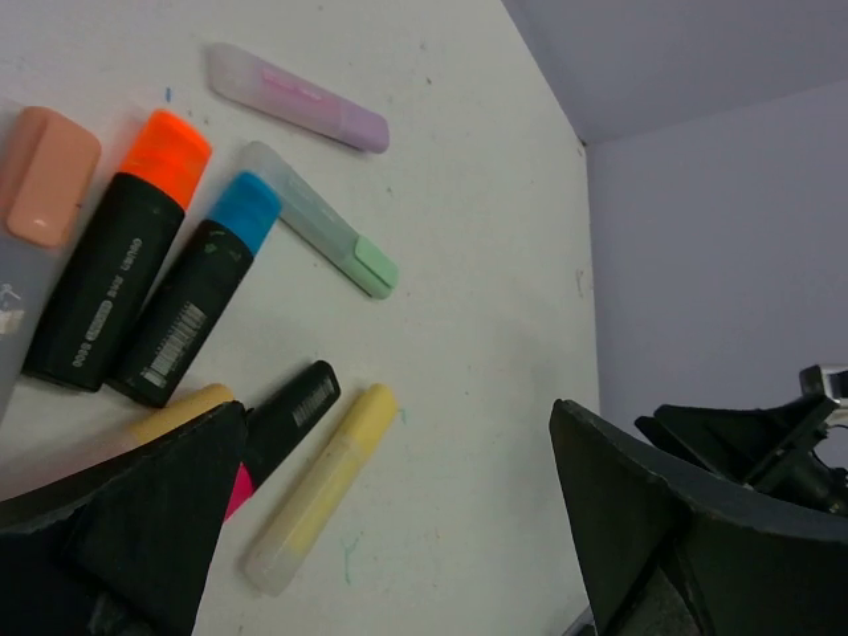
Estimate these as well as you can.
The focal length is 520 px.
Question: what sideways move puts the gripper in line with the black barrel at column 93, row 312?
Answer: 10.0 cm to the left.

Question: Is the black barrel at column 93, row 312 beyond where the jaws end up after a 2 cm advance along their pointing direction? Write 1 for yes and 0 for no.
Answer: 1

